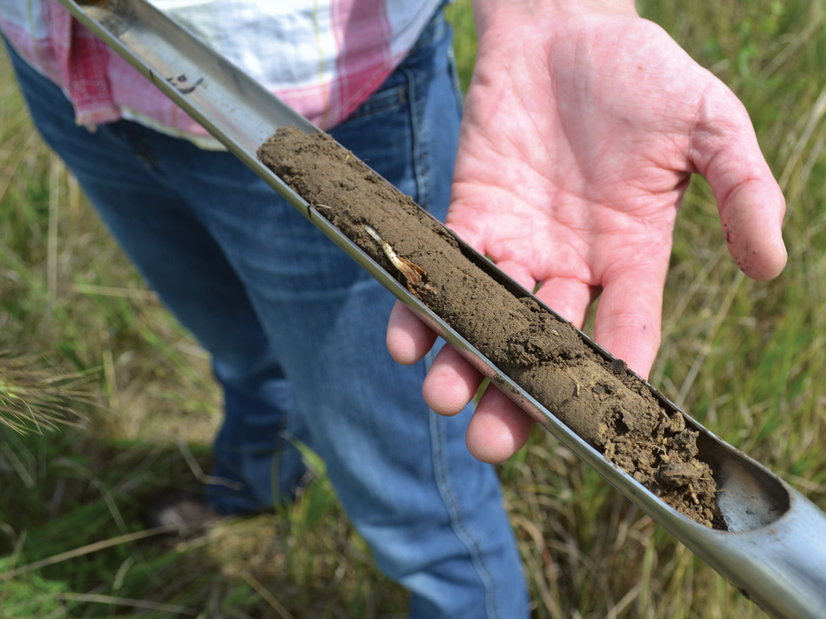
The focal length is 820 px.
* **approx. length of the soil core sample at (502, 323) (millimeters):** 180
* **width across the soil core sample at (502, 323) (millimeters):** 20
